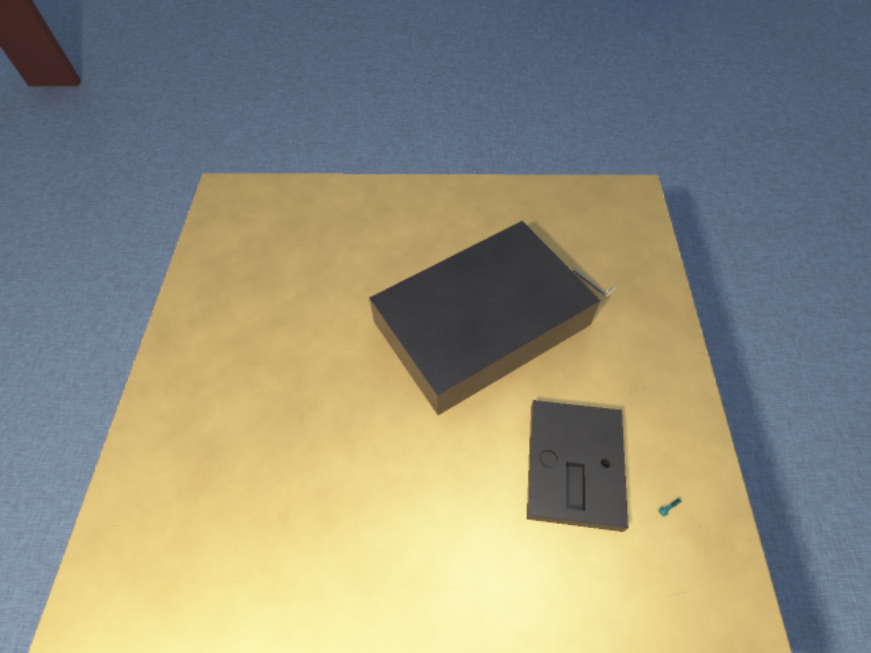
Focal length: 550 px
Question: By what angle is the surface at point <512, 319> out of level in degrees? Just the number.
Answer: 0

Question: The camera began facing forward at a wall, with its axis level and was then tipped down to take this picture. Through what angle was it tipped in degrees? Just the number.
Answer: 57

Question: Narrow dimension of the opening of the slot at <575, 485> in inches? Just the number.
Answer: 0.8

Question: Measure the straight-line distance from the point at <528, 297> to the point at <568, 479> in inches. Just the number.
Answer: 8.6

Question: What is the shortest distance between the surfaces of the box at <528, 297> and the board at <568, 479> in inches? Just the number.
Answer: 2.0

